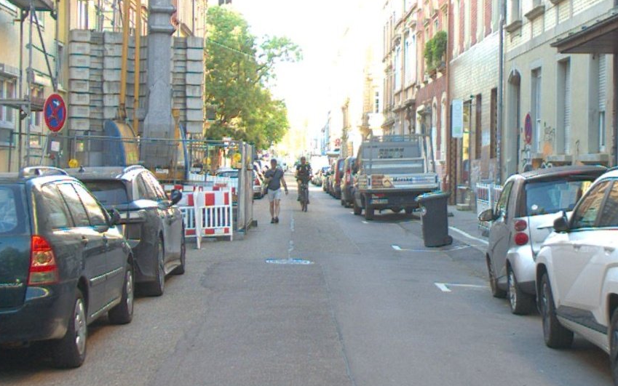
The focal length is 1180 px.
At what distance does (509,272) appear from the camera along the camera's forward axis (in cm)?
1406

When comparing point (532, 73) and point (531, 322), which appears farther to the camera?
point (532, 73)

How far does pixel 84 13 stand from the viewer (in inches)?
1322

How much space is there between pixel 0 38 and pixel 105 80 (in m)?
4.59

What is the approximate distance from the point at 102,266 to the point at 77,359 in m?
1.10

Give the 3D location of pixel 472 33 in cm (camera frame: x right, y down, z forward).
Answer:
(583, -539, 4137)

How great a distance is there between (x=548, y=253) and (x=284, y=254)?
9400 mm

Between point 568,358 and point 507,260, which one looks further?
point 507,260

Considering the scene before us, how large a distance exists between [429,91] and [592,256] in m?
44.1

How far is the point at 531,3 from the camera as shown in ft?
98.2

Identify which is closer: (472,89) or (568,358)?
(568,358)

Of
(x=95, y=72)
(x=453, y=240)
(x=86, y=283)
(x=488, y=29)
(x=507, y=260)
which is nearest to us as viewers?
(x=86, y=283)

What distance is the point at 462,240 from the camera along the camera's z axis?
23.8 metres

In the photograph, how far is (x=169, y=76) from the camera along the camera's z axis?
2651 centimetres

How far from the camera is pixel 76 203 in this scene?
9746 mm

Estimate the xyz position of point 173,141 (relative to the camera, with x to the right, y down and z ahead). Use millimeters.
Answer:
(-3043, -1112, 26705)

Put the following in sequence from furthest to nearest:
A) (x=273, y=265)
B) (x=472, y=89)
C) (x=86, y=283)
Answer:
1. (x=472, y=89)
2. (x=273, y=265)
3. (x=86, y=283)

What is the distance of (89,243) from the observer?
29.3 ft

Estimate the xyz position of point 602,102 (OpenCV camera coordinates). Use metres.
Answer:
(5.97, -1.75, 23.55)

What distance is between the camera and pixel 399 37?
65226mm

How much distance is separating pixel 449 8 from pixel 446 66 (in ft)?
7.54

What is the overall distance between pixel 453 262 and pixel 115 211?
9664mm

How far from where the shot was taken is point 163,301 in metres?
13.4
